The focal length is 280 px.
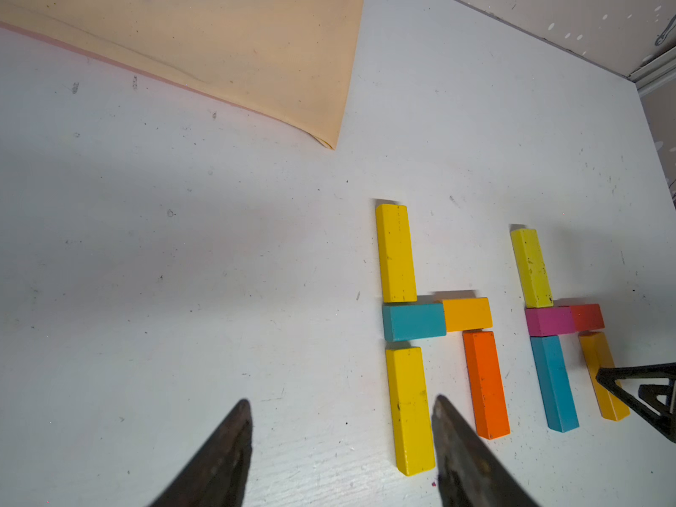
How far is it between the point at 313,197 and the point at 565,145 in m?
0.440

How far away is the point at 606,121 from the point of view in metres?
0.516

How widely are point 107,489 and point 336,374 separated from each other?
0.160 m

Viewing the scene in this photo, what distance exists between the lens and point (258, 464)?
0.682 feet

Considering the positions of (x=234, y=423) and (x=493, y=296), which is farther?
(x=493, y=296)

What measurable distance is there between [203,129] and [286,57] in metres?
0.114

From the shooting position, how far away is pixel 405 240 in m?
0.278

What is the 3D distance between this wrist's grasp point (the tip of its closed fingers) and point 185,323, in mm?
161

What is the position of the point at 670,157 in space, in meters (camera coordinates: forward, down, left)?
(0.588, -0.189, -0.700)

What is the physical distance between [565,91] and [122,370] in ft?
2.318

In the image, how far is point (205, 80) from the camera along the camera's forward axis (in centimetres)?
24.6

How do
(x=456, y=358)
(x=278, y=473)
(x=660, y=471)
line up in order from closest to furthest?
(x=278, y=473), (x=456, y=358), (x=660, y=471)

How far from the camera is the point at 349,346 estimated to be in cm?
25.1

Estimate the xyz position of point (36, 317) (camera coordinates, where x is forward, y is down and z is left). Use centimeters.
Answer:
(18.3, 3.8, 19.2)

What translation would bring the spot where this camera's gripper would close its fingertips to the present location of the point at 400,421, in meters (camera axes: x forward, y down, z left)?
(0.142, 0.081, -0.051)

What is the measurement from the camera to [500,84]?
0.423 metres

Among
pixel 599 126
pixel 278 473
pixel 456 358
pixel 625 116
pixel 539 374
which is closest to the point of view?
pixel 278 473

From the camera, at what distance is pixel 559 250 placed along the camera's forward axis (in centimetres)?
38.4

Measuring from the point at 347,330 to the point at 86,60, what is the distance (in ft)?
0.975

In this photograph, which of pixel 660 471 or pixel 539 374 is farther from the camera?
pixel 660 471

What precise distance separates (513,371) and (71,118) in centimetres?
46.0

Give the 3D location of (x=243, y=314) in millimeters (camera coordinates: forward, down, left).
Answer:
(226, 45, 75)

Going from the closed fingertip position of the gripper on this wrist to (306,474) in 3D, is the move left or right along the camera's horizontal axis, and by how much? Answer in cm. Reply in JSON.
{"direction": "left", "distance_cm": 2.5}

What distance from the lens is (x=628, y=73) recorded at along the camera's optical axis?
62.3 centimetres

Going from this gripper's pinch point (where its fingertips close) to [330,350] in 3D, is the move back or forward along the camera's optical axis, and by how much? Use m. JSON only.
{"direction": "forward", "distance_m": 0.148}

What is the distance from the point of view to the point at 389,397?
25.3cm

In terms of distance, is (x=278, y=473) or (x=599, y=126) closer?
(x=278, y=473)
